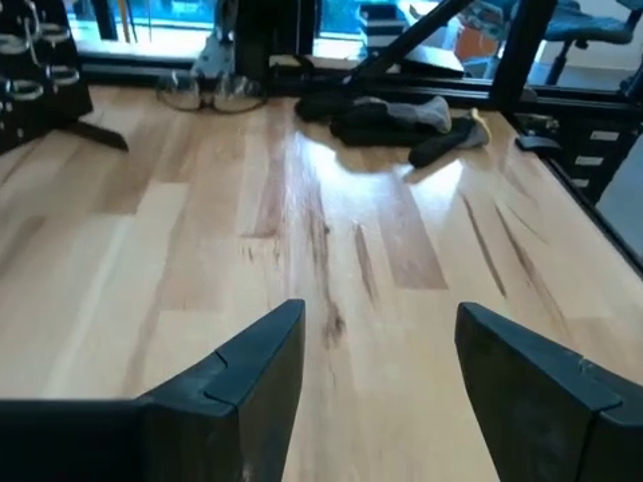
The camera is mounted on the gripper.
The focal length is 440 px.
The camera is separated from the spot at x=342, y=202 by 43 cm.
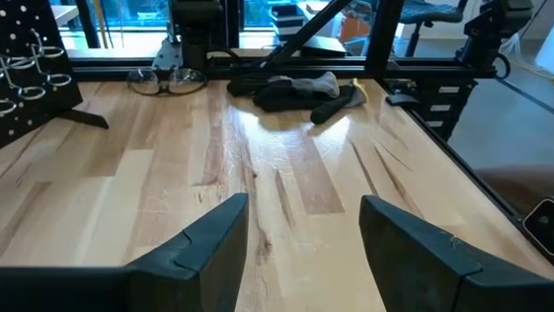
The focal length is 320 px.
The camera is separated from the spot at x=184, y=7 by 52 cm.
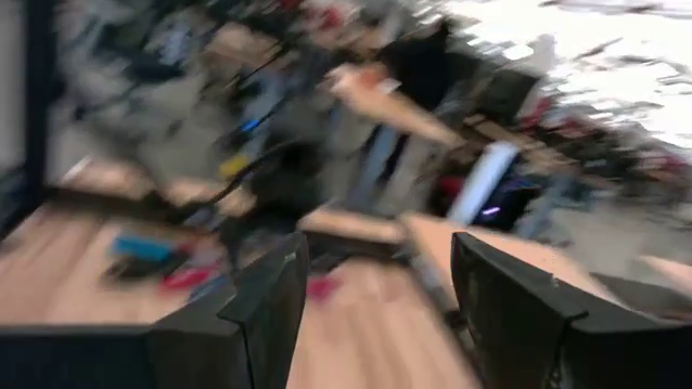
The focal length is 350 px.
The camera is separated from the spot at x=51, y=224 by 55 cm.
